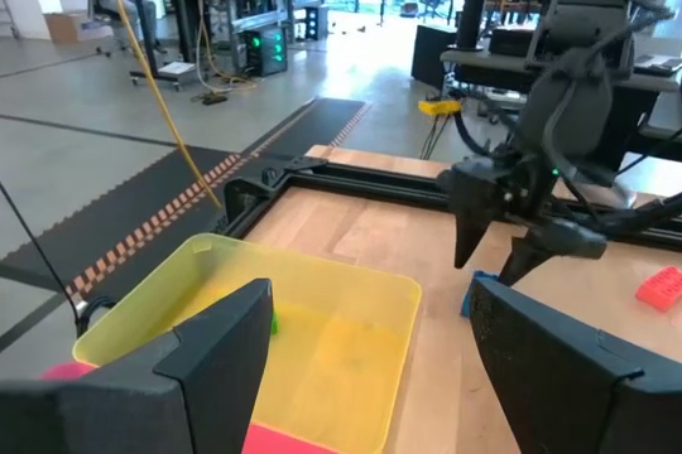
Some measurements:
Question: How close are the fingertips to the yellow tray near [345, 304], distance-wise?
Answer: 32.8 cm.

